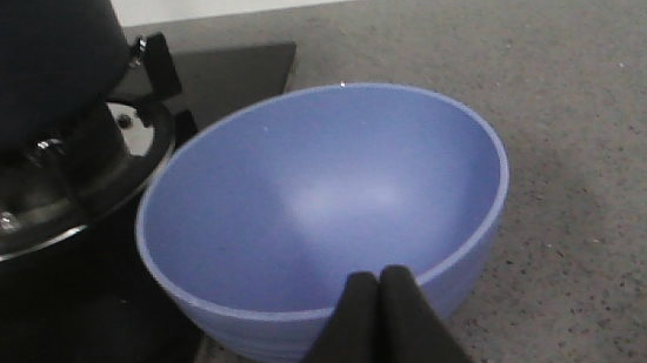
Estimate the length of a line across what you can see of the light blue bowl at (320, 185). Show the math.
Physical size ≈ 13.8 cm
Opposite edges: (151, 273), (506, 161)
Size in the image = sqrt((506 - 151)^2 + (273 - 161)^2) = 372 px
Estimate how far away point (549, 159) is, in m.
0.34
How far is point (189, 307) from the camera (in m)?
0.19
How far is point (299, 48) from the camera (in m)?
0.51
